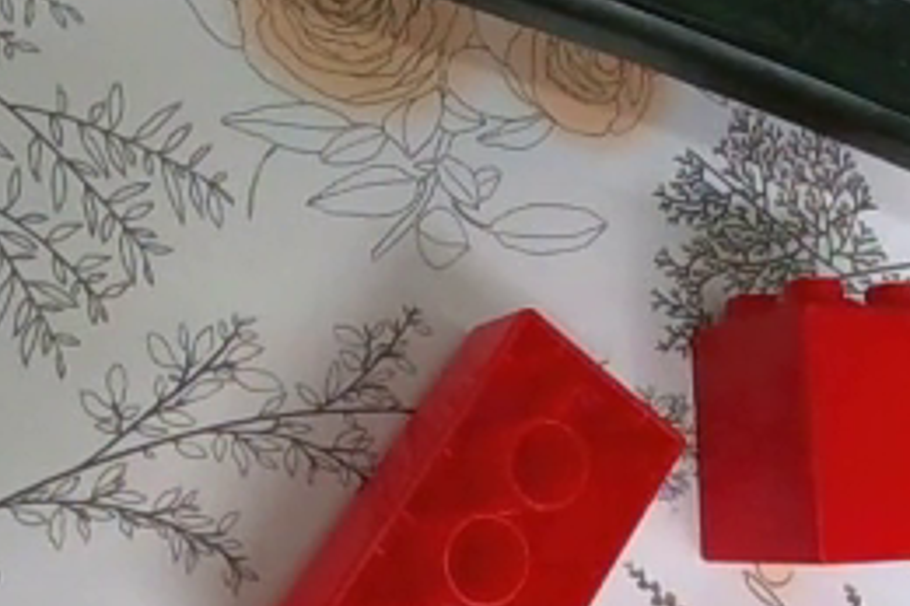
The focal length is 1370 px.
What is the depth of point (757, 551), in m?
0.211
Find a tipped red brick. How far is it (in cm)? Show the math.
Location: (841, 422)
Edge pixels: (829, 276), (844, 567)
Size in the image = √((844 - 829)² + (567 - 276)²) = 291 px
Real size ≈ 4.3 cm
Distance from the camera = focal length × real size / size in the image = 1370 × 4.3 / 291 = 20.2 cm
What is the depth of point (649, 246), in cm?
22.9
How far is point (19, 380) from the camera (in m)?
0.185
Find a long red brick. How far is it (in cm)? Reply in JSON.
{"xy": [456, 562], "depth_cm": 18.4}
